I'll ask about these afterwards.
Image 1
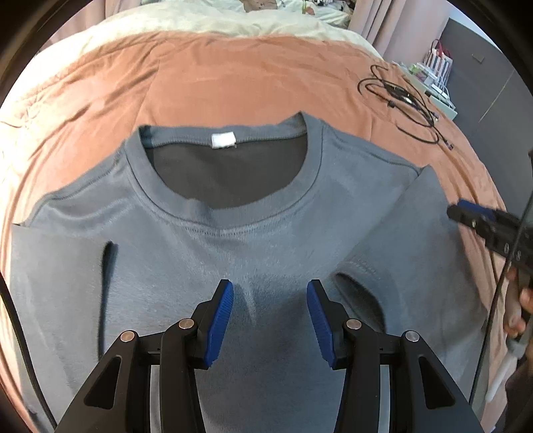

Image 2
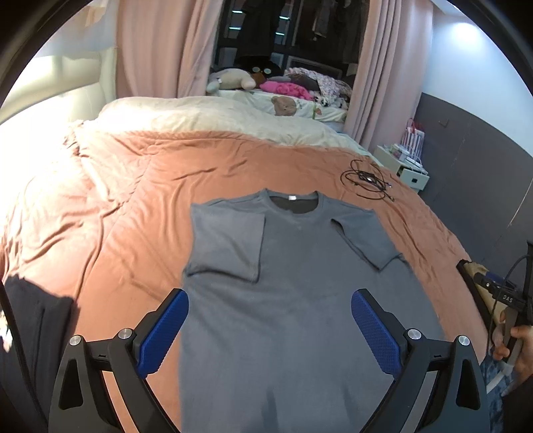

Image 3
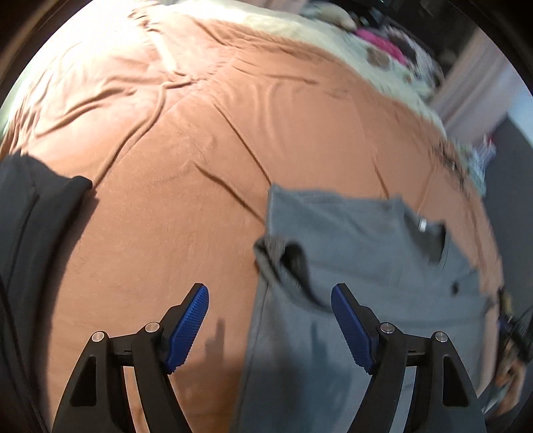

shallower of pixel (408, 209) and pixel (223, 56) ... Pixel (408, 209).
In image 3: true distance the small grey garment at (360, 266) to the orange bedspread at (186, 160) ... 0.247 m.
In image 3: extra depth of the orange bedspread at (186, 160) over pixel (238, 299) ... 0.054 m.
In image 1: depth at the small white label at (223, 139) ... 0.177 m.
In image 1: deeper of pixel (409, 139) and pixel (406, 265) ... Pixel (409, 139).
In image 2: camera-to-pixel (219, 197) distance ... 0.561 m.
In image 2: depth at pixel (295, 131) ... 0.961 m.
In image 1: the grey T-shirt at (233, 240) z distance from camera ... 0.139 m.
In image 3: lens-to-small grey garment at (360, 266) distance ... 0.225 m.
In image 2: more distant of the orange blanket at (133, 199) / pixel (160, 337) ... The orange blanket at (133, 199).
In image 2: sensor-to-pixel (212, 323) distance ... 0.295 m.
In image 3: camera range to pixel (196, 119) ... 0.277 m.
